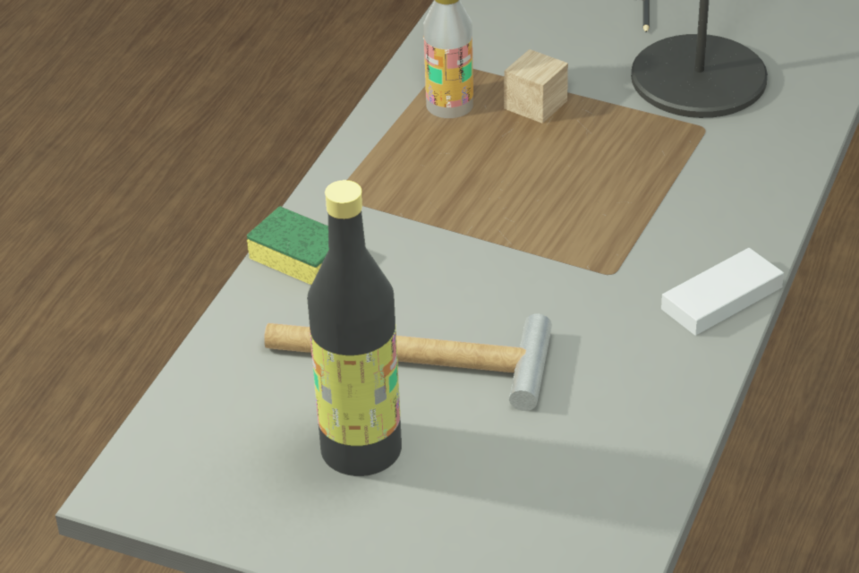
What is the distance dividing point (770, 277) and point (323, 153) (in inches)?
20.65

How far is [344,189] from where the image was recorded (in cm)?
167.4

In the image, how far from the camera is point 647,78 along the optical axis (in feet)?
7.50

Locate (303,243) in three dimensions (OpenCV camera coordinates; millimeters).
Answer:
(-128, -43, 2045)

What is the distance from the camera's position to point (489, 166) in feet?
7.18

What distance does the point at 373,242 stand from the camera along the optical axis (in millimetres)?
2096

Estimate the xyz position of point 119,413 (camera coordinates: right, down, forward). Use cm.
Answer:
(-47.2, 19.3, 305.1)

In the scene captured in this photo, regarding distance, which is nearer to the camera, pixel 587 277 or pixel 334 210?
pixel 334 210

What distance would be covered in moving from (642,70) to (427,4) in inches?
64.93

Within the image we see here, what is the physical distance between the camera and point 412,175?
7.155 feet

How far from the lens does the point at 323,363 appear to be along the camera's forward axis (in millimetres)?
1761

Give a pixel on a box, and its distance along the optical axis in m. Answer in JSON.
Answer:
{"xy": [722, 291], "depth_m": 1.989}

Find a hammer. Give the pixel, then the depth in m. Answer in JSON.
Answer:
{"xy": [456, 354], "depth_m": 1.929}

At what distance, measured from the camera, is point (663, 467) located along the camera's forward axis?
6.024 ft

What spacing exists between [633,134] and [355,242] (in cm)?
62.2

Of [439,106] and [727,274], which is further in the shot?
[439,106]

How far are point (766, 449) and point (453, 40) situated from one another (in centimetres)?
103.1

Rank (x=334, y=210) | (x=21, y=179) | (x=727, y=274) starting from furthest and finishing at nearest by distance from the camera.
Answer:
(x=21, y=179) → (x=727, y=274) → (x=334, y=210)

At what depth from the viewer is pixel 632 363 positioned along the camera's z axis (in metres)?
1.94
